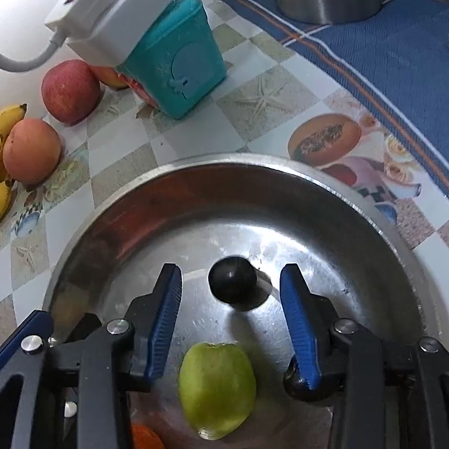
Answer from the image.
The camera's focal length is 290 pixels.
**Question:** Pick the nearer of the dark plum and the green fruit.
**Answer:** green fruit

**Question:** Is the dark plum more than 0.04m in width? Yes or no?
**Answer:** No

